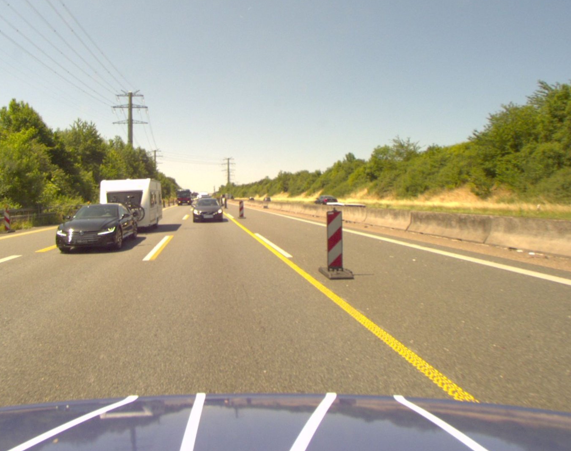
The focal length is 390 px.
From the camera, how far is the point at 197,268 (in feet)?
28.2

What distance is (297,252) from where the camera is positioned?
11.2 m

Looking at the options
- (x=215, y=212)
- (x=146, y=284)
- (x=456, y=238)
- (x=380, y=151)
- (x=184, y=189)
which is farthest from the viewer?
(x=380, y=151)

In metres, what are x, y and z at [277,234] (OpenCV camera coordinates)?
(-0.54, 0.36, 15.93)

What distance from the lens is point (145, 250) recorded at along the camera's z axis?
452 inches

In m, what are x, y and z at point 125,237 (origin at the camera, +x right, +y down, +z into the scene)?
(-5.41, 0.43, 12.01)

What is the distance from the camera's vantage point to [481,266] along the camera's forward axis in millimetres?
9383

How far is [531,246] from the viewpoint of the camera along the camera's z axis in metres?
10.7

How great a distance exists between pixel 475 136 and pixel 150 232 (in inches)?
1681

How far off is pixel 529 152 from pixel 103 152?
58.5 m

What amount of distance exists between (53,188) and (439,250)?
28.0 meters

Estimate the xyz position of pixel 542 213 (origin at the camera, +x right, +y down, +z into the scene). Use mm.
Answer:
(17800, -1021, 32875)

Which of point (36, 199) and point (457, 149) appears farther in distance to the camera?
point (457, 149)

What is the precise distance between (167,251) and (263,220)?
1287cm

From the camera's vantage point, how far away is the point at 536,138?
44.8 meters

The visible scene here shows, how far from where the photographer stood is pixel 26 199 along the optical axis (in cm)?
2208

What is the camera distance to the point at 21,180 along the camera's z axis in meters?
23.1

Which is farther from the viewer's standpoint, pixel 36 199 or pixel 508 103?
pixel 508 103

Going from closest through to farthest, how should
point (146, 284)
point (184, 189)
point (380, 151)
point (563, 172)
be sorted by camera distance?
point (146, 284)
point (563, 172)
point (184, 189)
point (380, 151)

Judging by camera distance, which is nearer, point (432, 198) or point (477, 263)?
point (477, 263)

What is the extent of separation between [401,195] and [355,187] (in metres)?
21.2

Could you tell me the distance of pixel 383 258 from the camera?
33.6ft

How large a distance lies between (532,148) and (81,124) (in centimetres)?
6132
